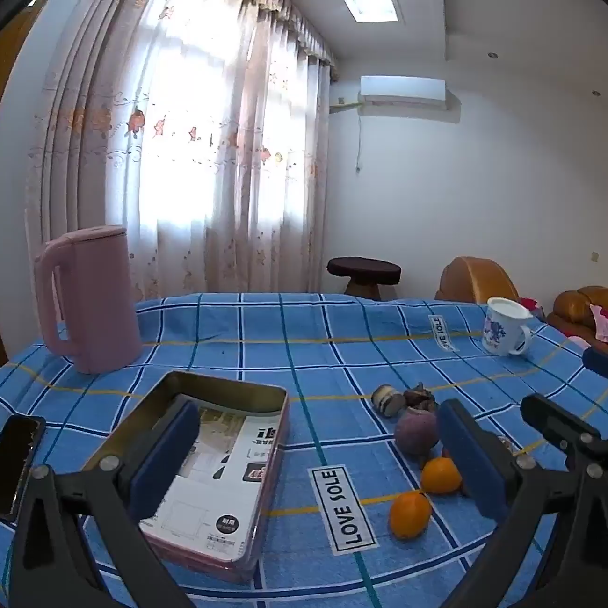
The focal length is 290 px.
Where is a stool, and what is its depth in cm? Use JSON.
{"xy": [367, 273], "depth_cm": 217.5}
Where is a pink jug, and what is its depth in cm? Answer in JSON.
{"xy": [90, 258], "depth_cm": 30.0}
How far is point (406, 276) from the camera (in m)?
2.579
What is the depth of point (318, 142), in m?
2.204
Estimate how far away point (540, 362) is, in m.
0.441
